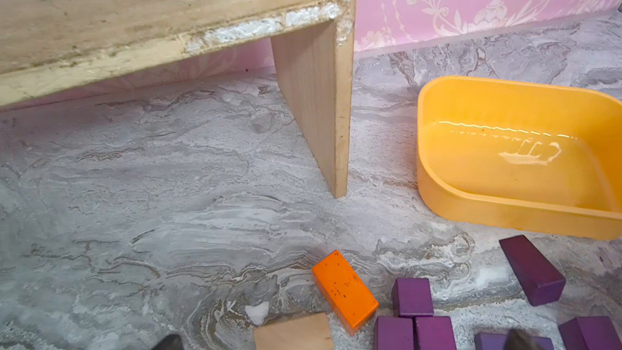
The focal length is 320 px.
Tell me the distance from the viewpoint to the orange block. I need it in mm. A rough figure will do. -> 278
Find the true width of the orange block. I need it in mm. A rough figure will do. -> 32
